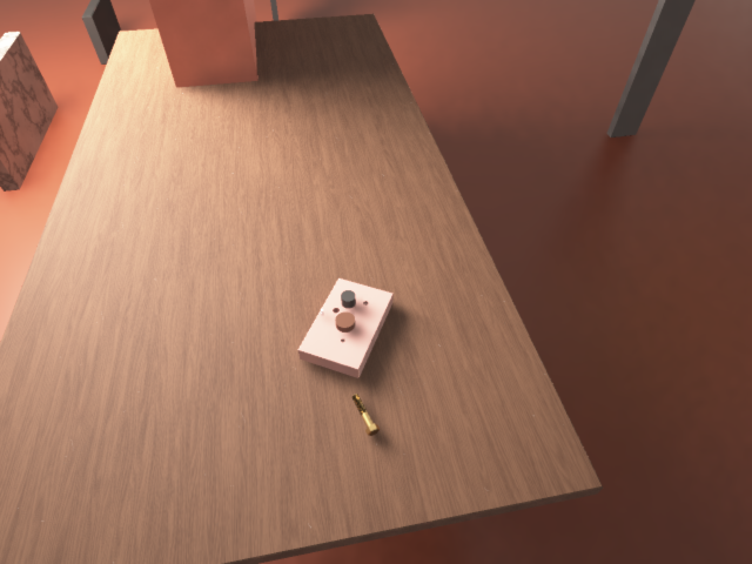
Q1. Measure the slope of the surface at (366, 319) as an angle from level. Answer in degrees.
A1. 0

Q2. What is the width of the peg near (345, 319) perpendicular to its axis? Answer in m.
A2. 0.035

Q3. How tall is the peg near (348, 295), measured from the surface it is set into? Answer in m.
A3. 0.021

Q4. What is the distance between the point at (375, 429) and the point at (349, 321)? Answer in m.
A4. 0.197

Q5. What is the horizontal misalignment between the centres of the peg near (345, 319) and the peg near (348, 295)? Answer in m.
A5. 0.050

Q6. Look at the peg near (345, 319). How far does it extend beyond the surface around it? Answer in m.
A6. 0.014

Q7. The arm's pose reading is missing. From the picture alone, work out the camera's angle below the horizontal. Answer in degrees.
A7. 48

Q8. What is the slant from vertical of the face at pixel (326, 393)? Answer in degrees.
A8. 90

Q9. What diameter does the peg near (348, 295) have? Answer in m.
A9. 0.027

